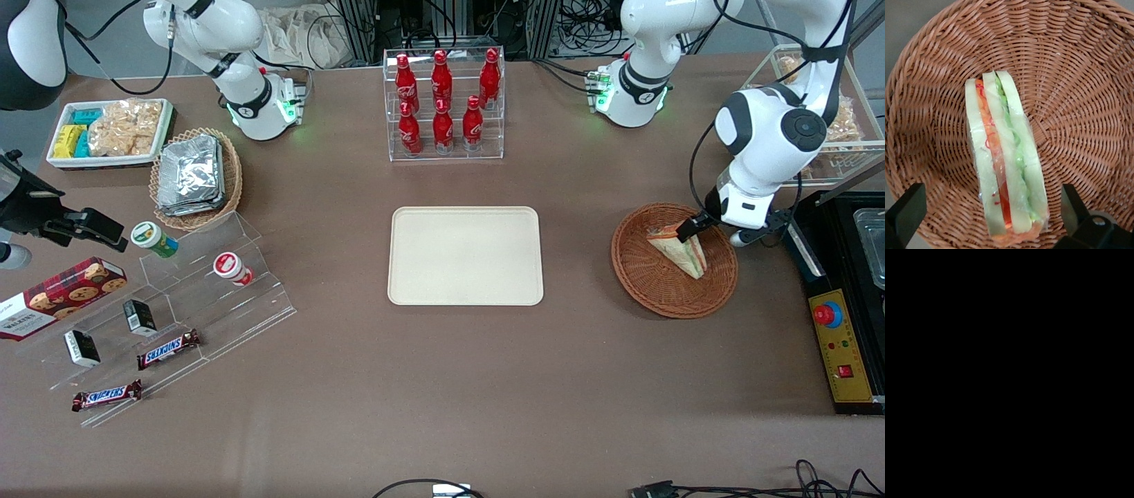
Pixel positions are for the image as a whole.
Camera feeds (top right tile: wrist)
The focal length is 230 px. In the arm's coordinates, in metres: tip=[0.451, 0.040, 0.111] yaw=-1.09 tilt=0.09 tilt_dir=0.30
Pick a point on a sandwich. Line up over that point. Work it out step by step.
Sandwich: pixel (1005, 158)
Going straight down, the gripper lands at: (995, 186)
Gap right in the image ≈ 0.007 m
Gap up in the image ≈ 0.016 m
Image right, in the arm's axes = (cos(yaw), sin(yaw)) = (cos(-1.09), sin(-1.09)) = (0.462, -0.887)
Image up, in the arm's axes = (-sin(yaw), cos(yaw)) = (0.887, 0.462)
Move = gap right × image right + gap up × image up = 0.007 × (0.462, -0.887) + 0.016 × (0.887, 0.462) = (0.017, 0.001) m
Goal = tip + move = (0.451, 0.040) + (0.017, 0.001) = (0.468, 0.041) m
Distance to move = √(0.017² + 0.001²) = 0.017 m
Lined up to begin with (within 0.02 m)? 0.017 < 0.02, so yes
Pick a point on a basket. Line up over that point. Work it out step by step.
Basket: pixel (1106, 87)
Going straight down, the gripper lands at: (995, 186)
Gap right in the image ≈ 0.118 m
Gap up in the image ≈ 0.073 m
Image right, in the arm's axes = (cos(yaw), sin(yaw)) = (cos(-1.09), sin(-1.09)) = (0.462, -0.887)
Image up, in the arm's axes = (-sin(yaw), cos(yaw)) = (0.887, 0.462)
Move = gap right × image right + gap up × image up = 0.118 × (0.462, -0.887) + 0.073 × (0.887, 0.462) = (0.119, -0.071) m
Goal = tip + move = (0.451, 0.040) + (0.119, -0.071) = (0.570, -0.031) m
Distance to move = √(0.119² + (-0.071)²) = 0.139 m
Lined up to begin with (within 0.02 m)? 0.139 ≥ 0.02, so no
